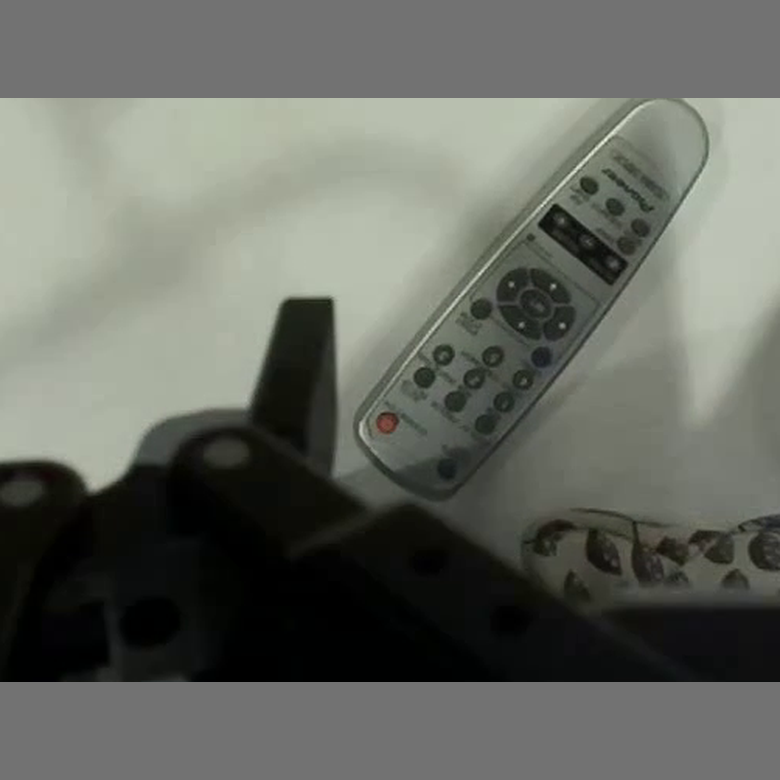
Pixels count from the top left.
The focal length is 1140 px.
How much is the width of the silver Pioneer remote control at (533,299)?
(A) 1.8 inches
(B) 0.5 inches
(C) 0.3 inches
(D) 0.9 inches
A

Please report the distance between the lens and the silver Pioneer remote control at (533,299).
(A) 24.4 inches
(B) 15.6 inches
B

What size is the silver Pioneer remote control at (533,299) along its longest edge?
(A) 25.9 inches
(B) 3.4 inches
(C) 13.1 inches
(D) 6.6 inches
D

